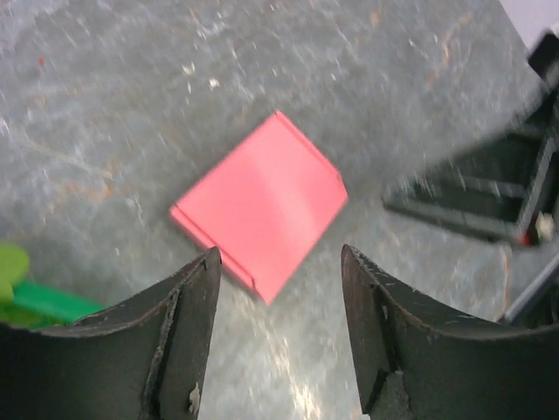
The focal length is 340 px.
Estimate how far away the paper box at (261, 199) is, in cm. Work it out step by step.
True size ~ 10.0 cm
Opposite edges: (222, 161), (312, 247)
Apparent size = sqrt((312 - 222)**2 + (247 - 161)**2) = 124 px
Depth = focal length * true size / apparent size = 340 * 10.0 / 124 = 27.4 cm
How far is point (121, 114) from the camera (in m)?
0.27
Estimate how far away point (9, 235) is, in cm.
22.6
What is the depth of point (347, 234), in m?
0.32
